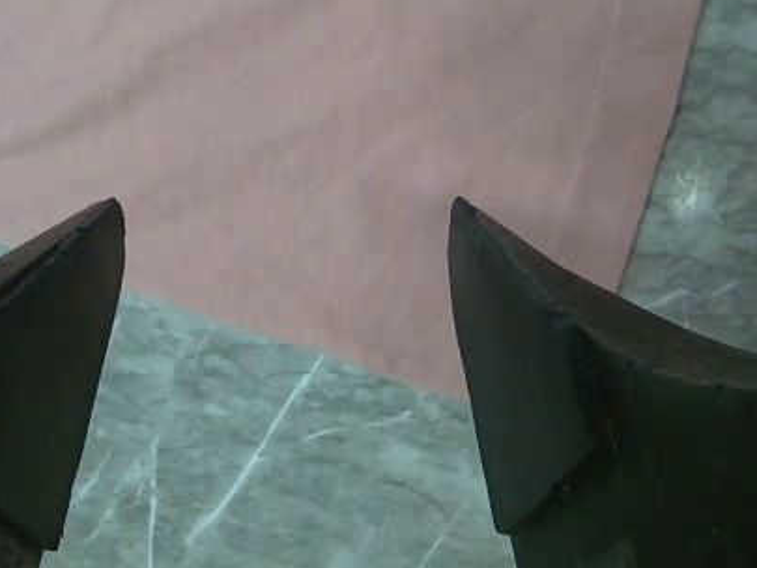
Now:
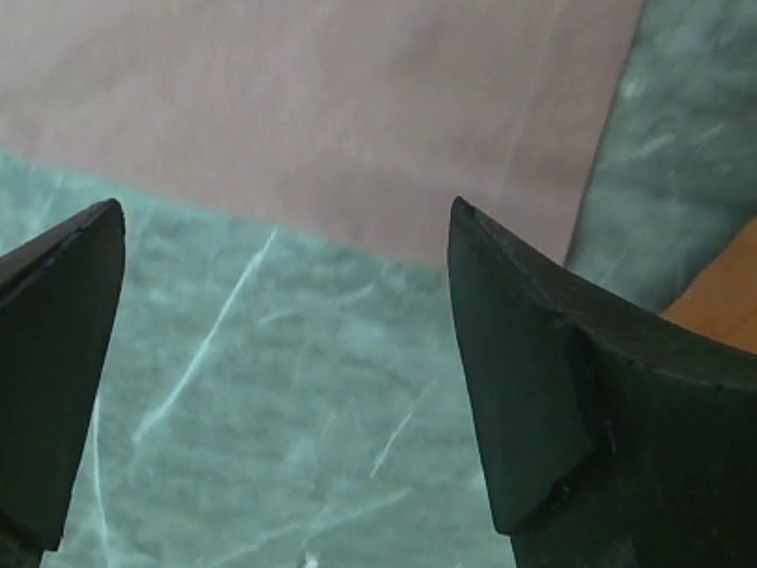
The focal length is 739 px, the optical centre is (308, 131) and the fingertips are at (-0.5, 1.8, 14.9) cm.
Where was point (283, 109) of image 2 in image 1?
[329, 249]
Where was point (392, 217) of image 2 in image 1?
[427, 351]
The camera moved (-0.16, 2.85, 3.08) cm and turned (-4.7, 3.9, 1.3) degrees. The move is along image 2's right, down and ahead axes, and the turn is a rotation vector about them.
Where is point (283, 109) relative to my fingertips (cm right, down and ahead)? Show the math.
Match in image 1: (329, 249)
Lens distortion: small
With the camera's turn undone = (329, 249) rotated by (4.7, -3.9, -1.3) degrees = (281, 188)
Parallax in y = 188 - 109 = 79 px
Pixels from centre = 188 - 131 = 57 px
Depth = (focal length * move down - pixels from centre * move ahead) / parallax = (739 * 2.85 - 57 * 3.08) / 79 = (2106.15 - 175.56) / 79 = 1930.59 / 79 = 24.4 cm
Right of the camera = (x - centre x) * depth / focal length = (283 - 308) * 24.4 / 739 = -0.8 cm
Down from the camera = (y - centre y) * depth / focal length = (109 - 131) * 24.4 / 739 = -0.7 cm
From the fingertips = (right, down, depth) - fingertips = (-0.8, -0.7, 24.4) - (-0.5, 1.8, 14.9) = (-0.3, -2.5, 9.5) cm
Would closing now pinch that exact spot? no
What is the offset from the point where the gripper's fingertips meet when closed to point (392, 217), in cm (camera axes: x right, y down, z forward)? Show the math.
Match in image 1: (427, 351)
Lens distortion: small
With the camera's turn undone = (427, 351) rotated by (4.7, -3.9, -1.3) degrees = (378, 283)
Parallax in y = 283 - 217 = 66 px
Pixels from centre = 283 - 131 = 152 px
Depth = (focal length * move down - pixels from centre * move ahead) / parallax = (739 * 2.85 - 152 * 3.08) / 66 = (2106.15 - 468.16) / 66 = 1637.99 / 66 = 24.8 cm
Right of the camera = (x - centre x) * depth / focal length = (392 - 308) * 24.8 / 739 = 2.8 cm
Down from the camera = (y - centre y) * depth / focal length = (217 - 131) * 24.8 / 739 = 2.9 cm
From the fingertips = (right, down, depth) - fingertips = (2.8, 2.9, 24.8) - (-0.5, 1.8, 14.9) = (3.3, 1.1, 9.9) cm
Would closing now pinch that exact spot? no
